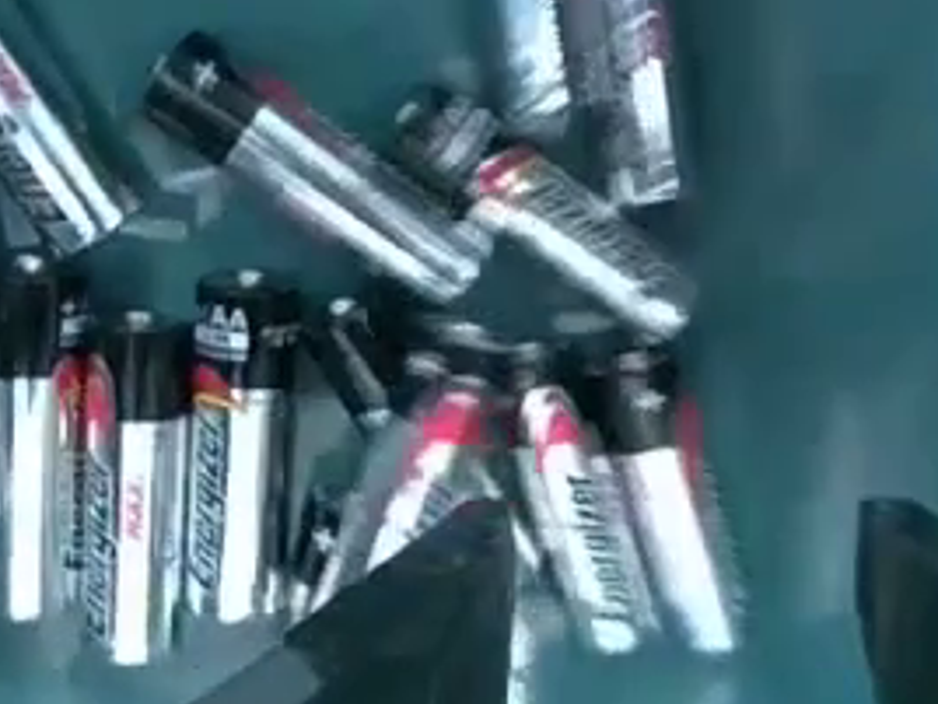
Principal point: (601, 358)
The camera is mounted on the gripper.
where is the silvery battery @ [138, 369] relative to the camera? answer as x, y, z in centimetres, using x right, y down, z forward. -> (-6.3, 0.2, 15.5)
